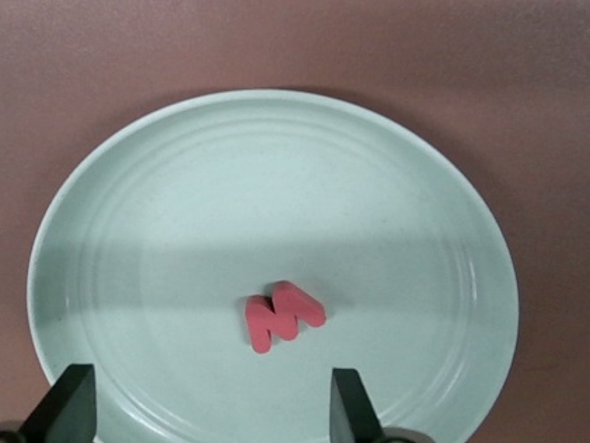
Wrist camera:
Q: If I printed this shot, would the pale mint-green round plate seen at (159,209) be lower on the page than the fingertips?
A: No.
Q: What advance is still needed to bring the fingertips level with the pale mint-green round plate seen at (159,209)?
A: 2.9 in in the pointing direction.
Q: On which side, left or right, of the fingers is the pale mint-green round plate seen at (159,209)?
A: Easy: left.
